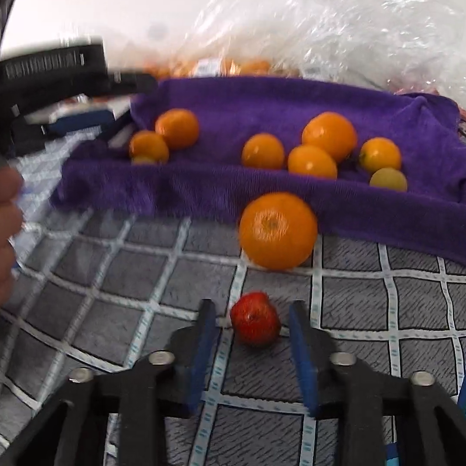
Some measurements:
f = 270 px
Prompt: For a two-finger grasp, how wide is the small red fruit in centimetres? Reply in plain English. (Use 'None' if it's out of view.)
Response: To grasp the small red fruit, the gripper must open about 2.1 centimeters.

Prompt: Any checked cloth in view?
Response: Yes.

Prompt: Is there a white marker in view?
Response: No.

